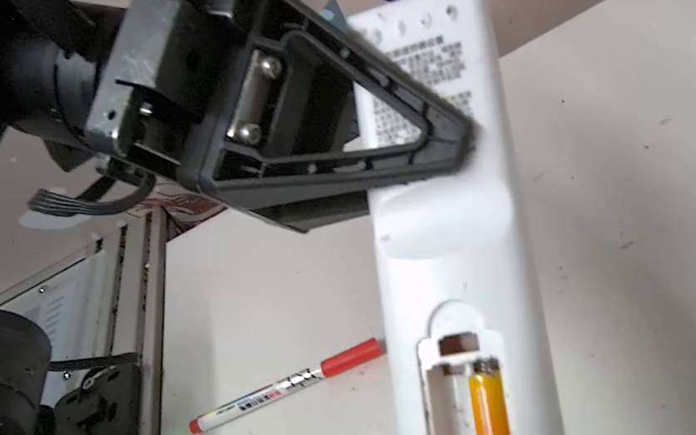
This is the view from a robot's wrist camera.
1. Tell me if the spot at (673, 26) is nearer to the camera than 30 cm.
no
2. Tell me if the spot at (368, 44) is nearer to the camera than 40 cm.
yes
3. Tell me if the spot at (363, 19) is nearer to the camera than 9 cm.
no
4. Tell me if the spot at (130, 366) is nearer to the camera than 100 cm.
yes
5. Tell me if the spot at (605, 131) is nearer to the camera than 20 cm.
no
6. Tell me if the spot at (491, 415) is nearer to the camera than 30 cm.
yes
